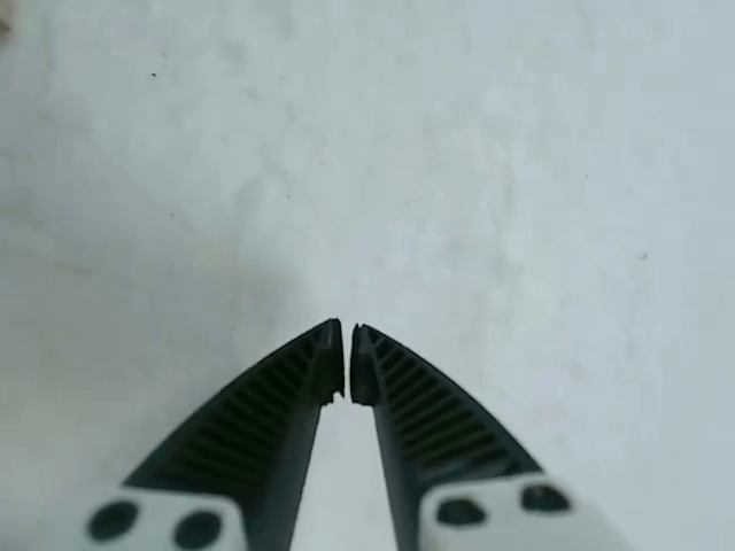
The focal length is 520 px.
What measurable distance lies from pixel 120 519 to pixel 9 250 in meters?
0.101

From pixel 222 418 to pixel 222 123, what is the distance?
9.0cm

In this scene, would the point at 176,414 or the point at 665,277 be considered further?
the point at 665,277

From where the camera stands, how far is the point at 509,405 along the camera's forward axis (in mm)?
159

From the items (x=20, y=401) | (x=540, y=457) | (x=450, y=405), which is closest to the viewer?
(x=450, y=405)

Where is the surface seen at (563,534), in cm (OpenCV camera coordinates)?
(2.6, 3.6, 7.3)

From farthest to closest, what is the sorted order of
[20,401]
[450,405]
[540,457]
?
[540,457], [20,401], [450,405]

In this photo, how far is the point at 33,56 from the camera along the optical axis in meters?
0.142

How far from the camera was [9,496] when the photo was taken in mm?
138

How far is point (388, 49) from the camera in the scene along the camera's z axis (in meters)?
0.157

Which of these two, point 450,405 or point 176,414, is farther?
point 176,414

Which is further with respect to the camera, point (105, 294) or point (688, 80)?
point (688, 80)

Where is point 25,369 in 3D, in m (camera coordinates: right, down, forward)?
(-0.095, 0.025, 0.140)

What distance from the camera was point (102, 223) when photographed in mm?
144

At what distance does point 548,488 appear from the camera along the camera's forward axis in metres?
0.079

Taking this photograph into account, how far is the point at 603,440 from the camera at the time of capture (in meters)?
0.163

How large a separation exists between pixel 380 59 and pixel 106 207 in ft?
0.295

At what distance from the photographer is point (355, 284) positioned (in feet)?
0.504

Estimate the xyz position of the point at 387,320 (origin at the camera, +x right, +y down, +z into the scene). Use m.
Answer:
(0.002, 0.013, 0.154)

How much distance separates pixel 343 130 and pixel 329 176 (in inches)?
0.57

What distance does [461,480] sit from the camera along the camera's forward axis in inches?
3.25

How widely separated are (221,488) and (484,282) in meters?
0.101

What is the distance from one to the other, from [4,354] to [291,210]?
86 millimetres
